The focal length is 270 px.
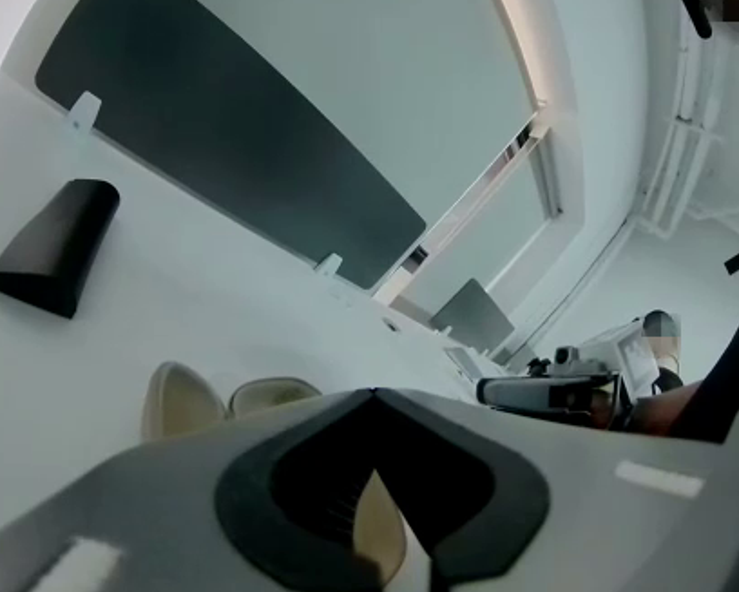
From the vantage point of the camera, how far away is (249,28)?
347 millimetres

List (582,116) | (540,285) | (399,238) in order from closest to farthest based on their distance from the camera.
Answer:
(399,238), (582,116), (540,285)

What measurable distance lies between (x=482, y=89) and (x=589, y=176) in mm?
808

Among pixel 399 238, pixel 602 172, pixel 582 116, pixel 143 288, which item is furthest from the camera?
pixel 602 172

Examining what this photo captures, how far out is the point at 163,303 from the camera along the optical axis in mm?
216

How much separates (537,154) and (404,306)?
906mm

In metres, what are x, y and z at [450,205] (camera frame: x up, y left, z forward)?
(0.316, -0.284, 0.903)

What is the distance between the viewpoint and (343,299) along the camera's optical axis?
0.59 meters

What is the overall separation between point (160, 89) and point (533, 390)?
57.6 cm

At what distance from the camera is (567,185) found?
113.7cm

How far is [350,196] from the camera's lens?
0.52 m

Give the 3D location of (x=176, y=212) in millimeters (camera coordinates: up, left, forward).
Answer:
(111, 274, 330)

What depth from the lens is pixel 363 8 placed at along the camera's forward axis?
1.303 ft

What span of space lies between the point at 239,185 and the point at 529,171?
118.4 cm

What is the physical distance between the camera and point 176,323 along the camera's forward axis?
0.21 meters

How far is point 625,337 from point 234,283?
436mm

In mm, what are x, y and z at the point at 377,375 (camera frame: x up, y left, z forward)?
(-128, -13, 434)

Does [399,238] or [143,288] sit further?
[399,238]

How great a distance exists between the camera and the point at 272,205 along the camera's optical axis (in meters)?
0.47

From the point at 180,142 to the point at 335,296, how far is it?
0.40m

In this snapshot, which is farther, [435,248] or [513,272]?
[513,272]

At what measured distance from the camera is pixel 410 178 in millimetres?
753

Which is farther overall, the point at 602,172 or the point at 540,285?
the point at 540,285
